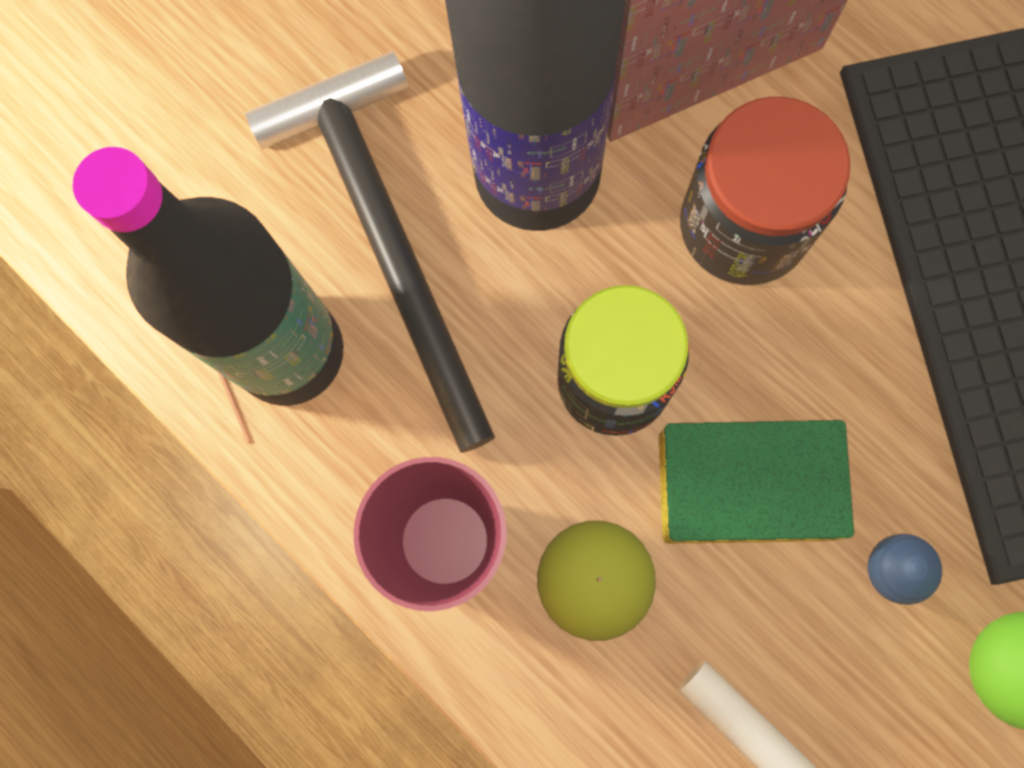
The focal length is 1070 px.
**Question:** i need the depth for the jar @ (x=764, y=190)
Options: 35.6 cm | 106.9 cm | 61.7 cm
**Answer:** 61.7 cm

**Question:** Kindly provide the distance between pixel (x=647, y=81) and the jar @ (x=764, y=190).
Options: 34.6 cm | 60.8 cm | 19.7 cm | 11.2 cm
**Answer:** 11.2 cm

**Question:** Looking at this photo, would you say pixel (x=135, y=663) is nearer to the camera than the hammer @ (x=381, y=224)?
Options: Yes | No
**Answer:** No

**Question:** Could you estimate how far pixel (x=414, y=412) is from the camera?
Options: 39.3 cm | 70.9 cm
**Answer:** 70.9 cm

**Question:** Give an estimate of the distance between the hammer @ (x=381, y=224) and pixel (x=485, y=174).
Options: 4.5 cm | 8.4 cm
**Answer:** 8.4 cm

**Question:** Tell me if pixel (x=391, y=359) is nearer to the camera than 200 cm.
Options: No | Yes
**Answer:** Yes

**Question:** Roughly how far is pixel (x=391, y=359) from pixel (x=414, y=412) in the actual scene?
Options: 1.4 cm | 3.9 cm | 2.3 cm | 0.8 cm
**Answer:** 3.9 cm

